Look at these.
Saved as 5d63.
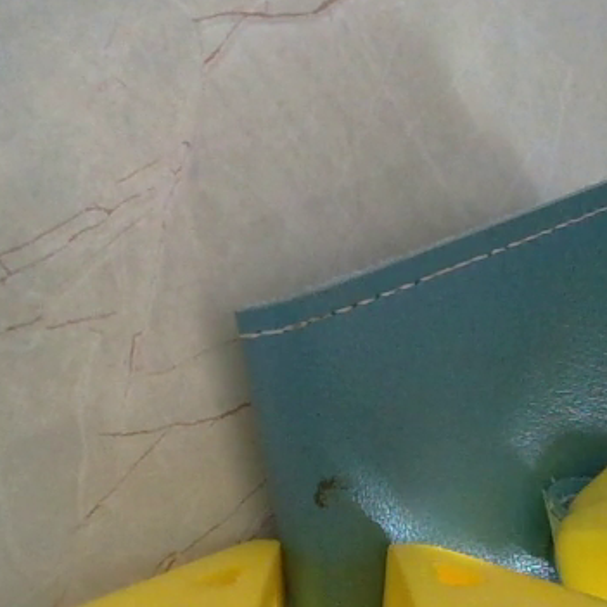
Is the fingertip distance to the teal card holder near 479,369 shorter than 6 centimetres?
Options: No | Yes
Yes
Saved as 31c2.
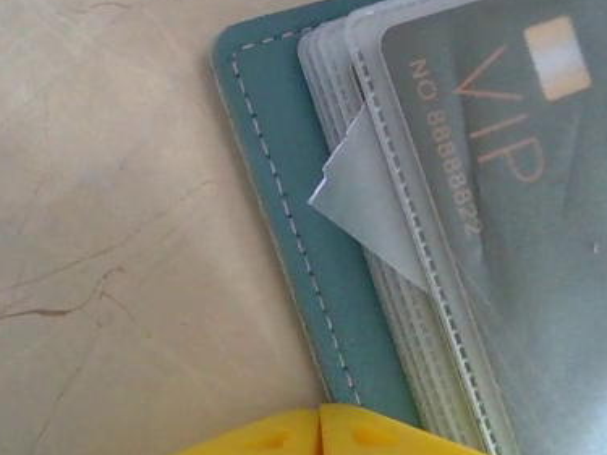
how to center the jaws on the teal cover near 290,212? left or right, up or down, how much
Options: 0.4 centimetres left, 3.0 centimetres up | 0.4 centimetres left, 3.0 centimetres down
0.4 centimetres left, 3.0 centimetres up
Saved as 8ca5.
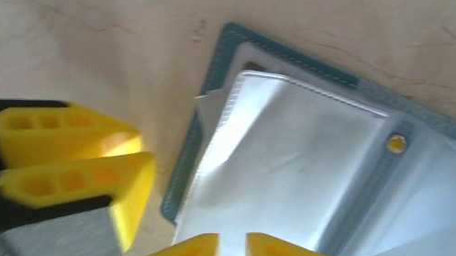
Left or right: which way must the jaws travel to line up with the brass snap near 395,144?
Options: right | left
right
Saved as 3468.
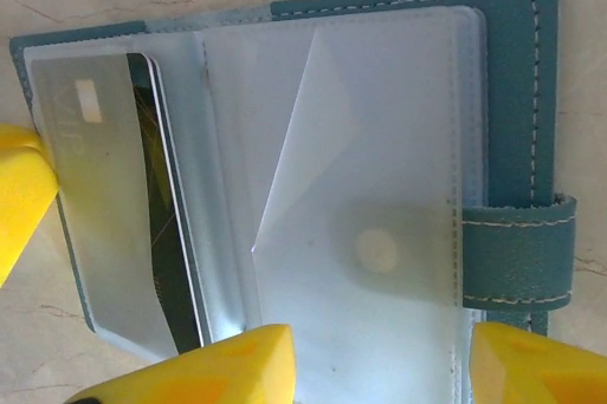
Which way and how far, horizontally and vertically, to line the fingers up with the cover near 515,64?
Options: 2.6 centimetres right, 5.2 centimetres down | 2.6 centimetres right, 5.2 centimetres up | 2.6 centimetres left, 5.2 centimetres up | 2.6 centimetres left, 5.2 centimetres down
2.6 centimetres right, 5.2 centimetres up
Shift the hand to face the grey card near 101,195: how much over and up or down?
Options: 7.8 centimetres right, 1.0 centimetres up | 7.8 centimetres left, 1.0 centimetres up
7.8 centimetres left, 1.0 centimetres up
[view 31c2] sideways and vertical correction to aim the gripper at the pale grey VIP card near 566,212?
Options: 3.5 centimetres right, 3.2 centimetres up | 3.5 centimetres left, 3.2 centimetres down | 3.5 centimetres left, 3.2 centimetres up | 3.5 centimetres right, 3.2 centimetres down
3.5 centimetres right, 3.2 centimetres up
